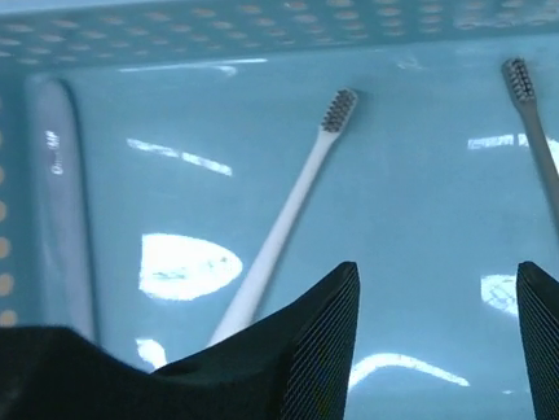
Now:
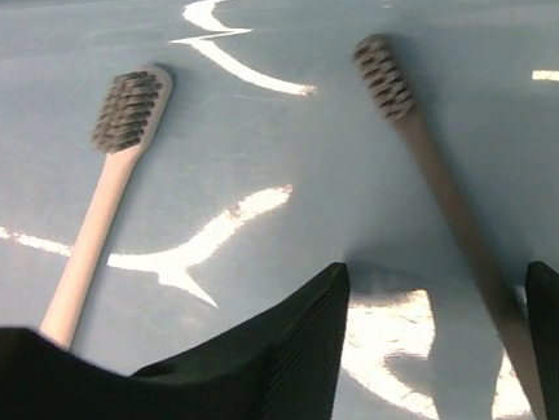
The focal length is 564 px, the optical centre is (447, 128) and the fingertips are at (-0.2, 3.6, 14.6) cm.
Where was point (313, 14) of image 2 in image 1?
[451, 60]
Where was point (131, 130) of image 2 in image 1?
[338, 121]
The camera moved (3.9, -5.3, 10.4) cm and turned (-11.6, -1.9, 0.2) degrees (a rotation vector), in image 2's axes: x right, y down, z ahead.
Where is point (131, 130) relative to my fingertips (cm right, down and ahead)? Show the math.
Same point in image 1: (338, 121)
Lens distortion: small
Corrected for the turn = (338, 121) rotated by (11.6, 1.9, -0.2) degrees = (355, 6)
Disparity in x = 355 - 131 = 224 px
Pixels from centre = 355 - 447 = -92 px
Depth = (focal length * move right - pixels from centre * move ahead) / disparity = (564 * 3.9 - (-92) * 10.4) / 224 = (2199.6 - (-956.8)) / 224 = 3156.4 / 224 = 14.1 cm
Right of the camera = (x - centre x) * depth / focal length = (131 - 447) * 14.1 / 564 = -7.9 cm
Down from the camera = (y - centre y) * depth / focal length = (130 - 128) * 14.1 / 564 = 0.0 cm
Offset = (right, down, depth) - fingertips = (-7.9, 0.0, 14.1) - (-0.2, 3.6, 14.6) = (-7.7, -3.6, -0.5) cm
Is that point where the fingertips would close? no
